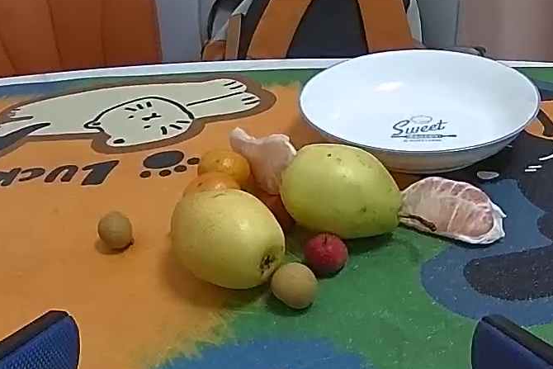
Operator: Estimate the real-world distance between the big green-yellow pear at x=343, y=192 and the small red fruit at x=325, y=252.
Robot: They're about 39mm apart.
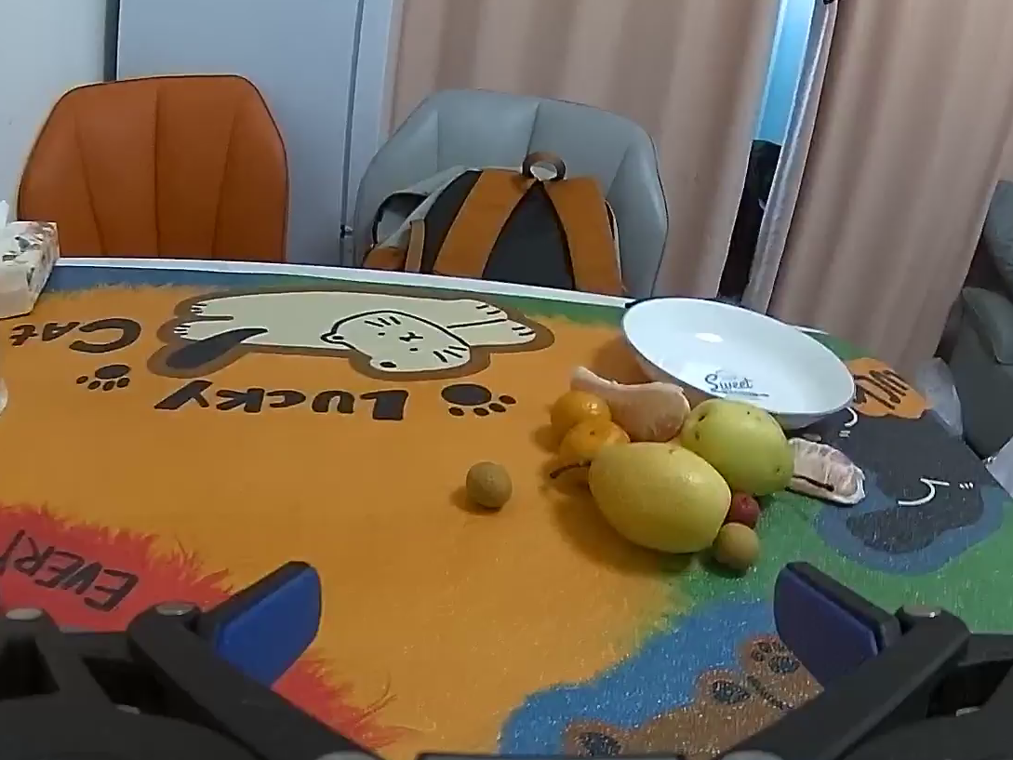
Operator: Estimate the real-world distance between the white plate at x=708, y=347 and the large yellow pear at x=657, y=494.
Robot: They're about 293mm apart.
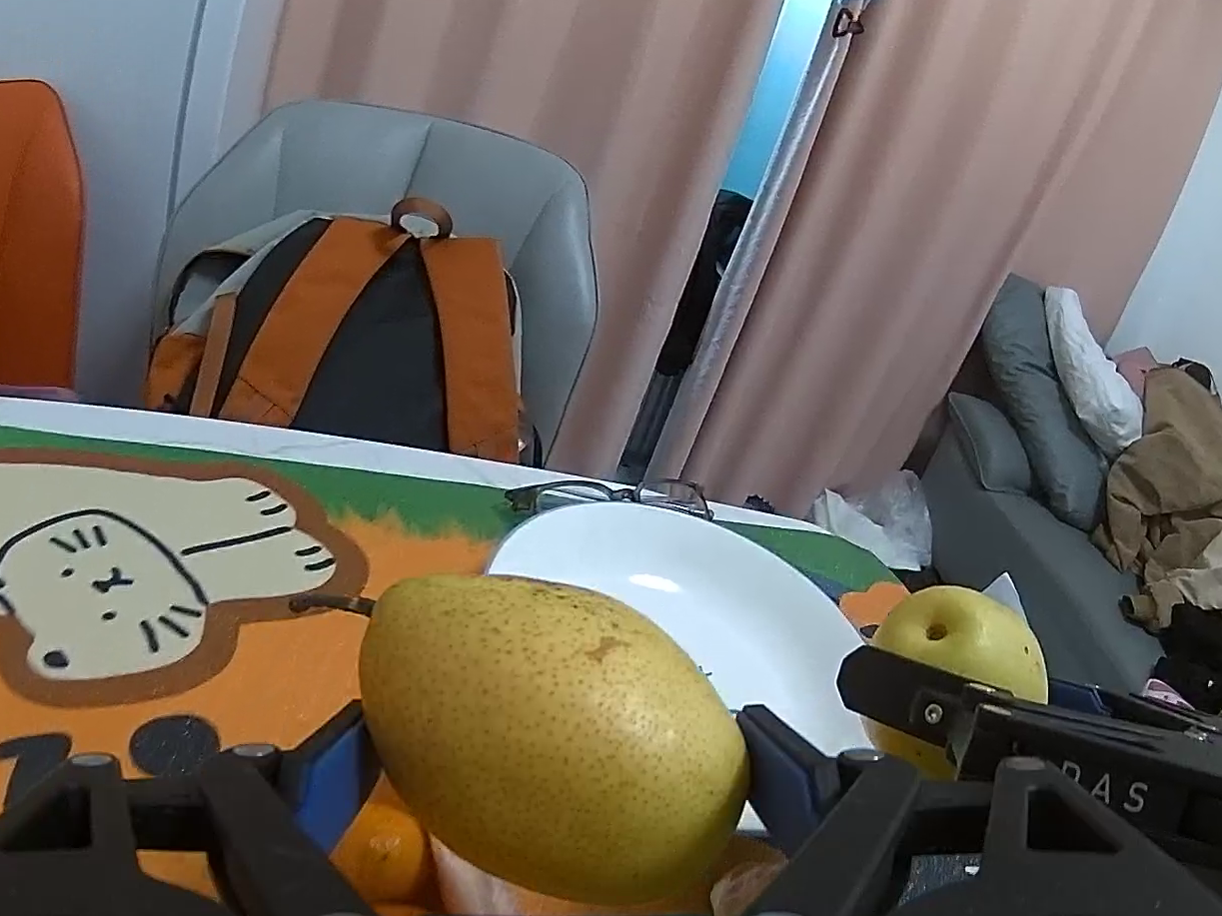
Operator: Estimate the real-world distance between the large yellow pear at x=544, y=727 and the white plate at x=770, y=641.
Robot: They're about 307mm apart.
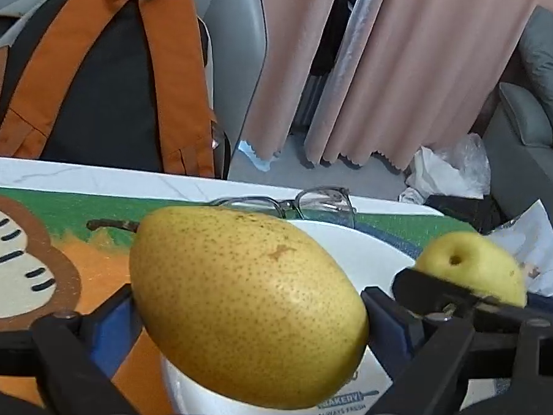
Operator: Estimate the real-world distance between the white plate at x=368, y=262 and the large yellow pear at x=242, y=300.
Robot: They're about 223mm apart.
